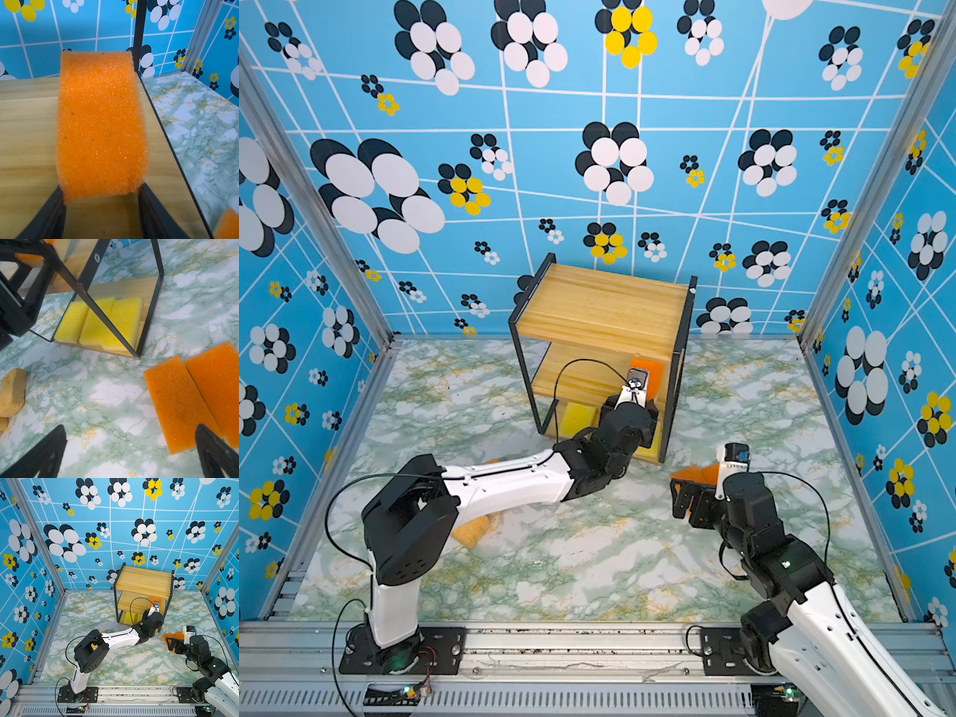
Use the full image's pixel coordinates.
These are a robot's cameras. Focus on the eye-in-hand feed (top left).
The orange sponge near <101, 124> relative to the end effector axis, up/down, as seen from the wrist camera?
[1] 1.4 inches down
[2] 1.4 inches up
[2]
